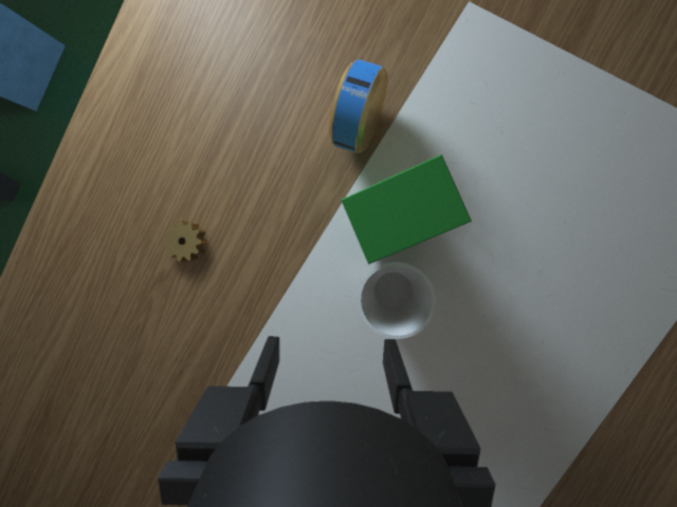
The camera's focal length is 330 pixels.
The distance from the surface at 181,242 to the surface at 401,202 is 31 cm.
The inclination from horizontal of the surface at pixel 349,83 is 4°.
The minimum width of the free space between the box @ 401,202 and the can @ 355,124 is 7 cm.
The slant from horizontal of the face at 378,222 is 0°.
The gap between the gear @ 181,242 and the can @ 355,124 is 19 cm.
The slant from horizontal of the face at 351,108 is 23°.
